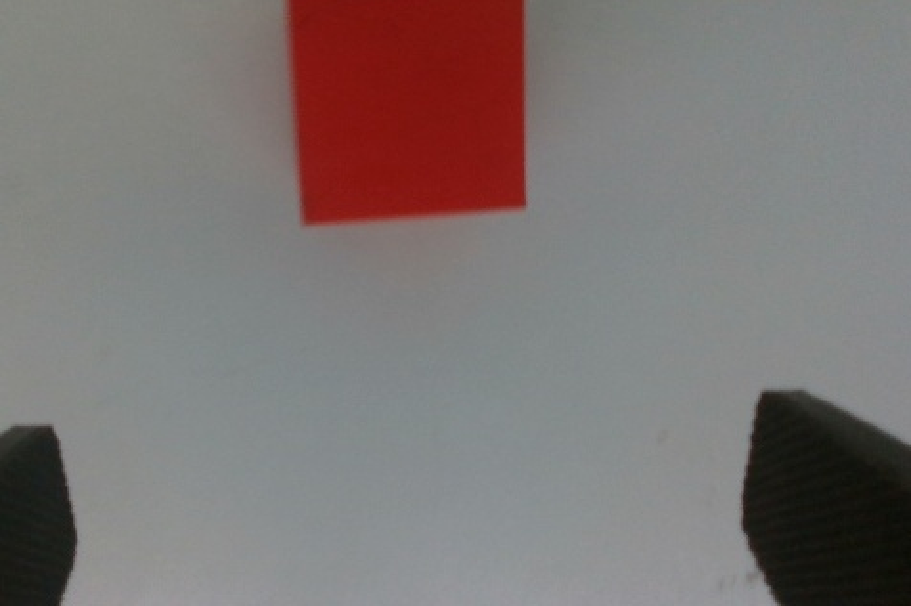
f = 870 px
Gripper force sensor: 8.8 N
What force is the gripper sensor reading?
The gripper force sensor reads 8.8 N.
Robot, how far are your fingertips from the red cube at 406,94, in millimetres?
89
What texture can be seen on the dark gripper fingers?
The dark gripper fingers have fine ridges running across them.
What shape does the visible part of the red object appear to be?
Roughly rectangular
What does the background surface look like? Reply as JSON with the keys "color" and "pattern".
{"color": "light grey", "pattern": "mostly plain"}
